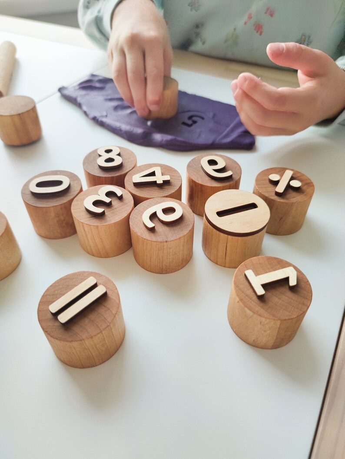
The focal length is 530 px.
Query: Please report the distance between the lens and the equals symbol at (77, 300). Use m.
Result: Around 0.255m.
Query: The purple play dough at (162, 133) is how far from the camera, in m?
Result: 0.394m.
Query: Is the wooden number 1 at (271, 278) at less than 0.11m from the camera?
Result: No.
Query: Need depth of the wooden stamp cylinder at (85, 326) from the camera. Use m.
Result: Depth: 0.246m.
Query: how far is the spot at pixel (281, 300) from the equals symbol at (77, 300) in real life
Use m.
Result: It's about 0.099m.
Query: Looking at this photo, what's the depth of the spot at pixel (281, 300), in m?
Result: It's about 0.257m away.
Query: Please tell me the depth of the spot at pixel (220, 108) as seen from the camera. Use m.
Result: It's about 0.420m away.
